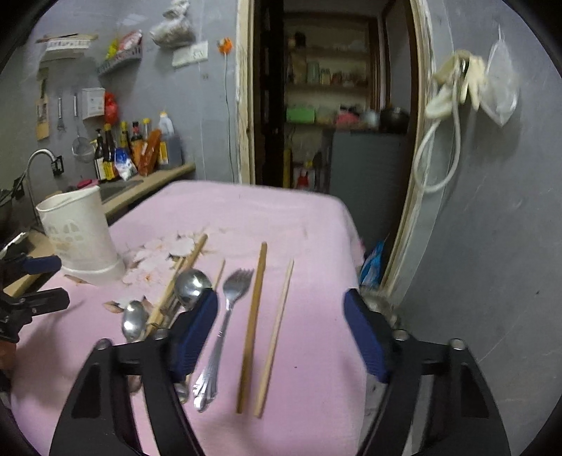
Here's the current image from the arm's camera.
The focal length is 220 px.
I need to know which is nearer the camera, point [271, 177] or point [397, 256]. Point [397, 256]
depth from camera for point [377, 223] 1229 mm
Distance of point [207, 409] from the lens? 119 mm
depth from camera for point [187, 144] 819 mm
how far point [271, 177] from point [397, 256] 1098 mm
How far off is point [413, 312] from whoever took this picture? 837 mm
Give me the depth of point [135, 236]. 340 mm
